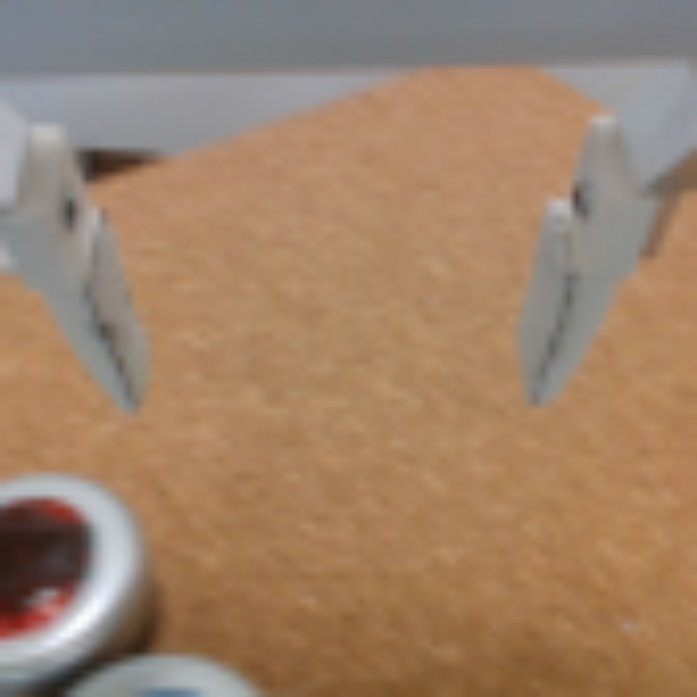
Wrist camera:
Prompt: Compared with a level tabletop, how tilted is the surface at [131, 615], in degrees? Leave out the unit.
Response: 83

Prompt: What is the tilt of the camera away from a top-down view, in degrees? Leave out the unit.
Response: 44

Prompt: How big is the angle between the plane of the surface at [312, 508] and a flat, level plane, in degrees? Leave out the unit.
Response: 0

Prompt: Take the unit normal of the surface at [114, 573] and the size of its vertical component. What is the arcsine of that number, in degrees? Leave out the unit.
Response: 69

